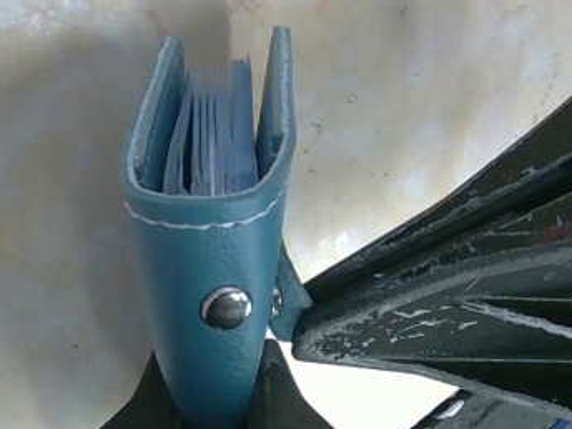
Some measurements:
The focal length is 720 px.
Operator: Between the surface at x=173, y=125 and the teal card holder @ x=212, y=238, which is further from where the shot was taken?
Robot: surface at x=173, y=125
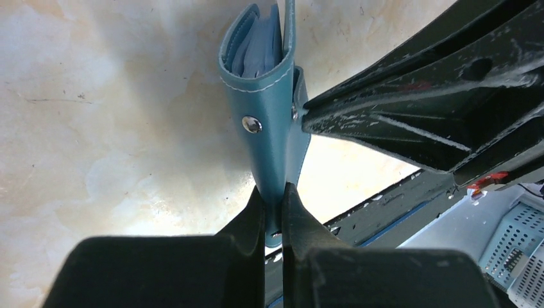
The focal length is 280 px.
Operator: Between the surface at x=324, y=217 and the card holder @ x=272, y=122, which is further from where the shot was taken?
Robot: surface at x=324, y=217
